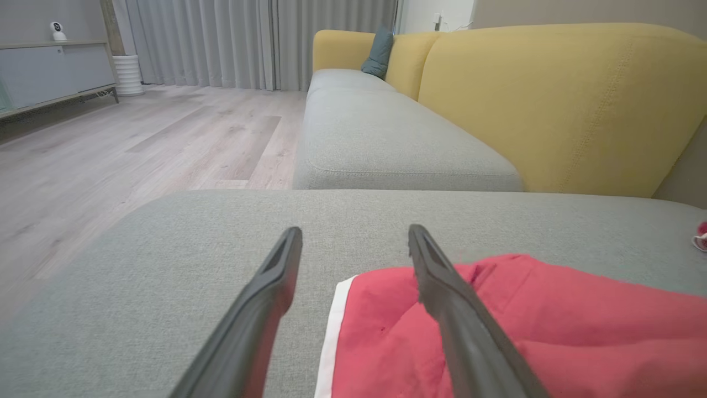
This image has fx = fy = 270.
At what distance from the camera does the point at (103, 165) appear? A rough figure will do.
50 inches.

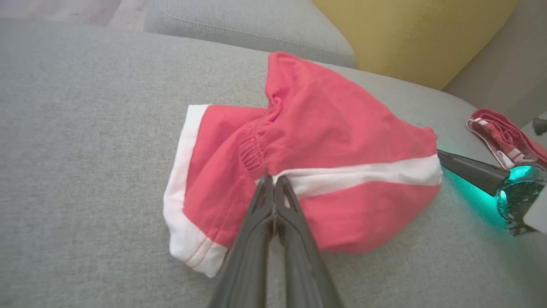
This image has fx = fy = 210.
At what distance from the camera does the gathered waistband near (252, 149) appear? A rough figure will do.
4 inches.

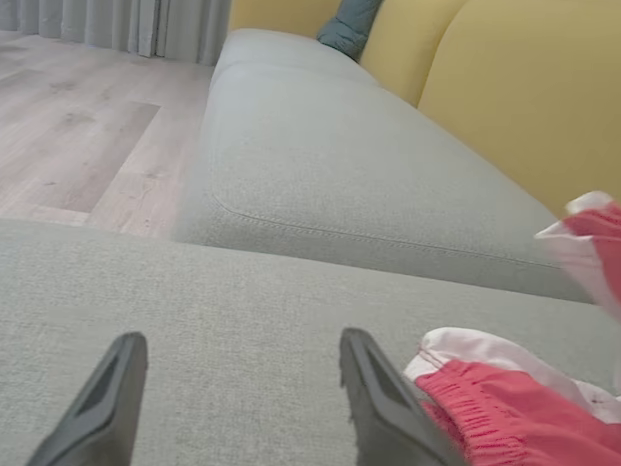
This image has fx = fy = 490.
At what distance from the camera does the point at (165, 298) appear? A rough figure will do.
12 inches.

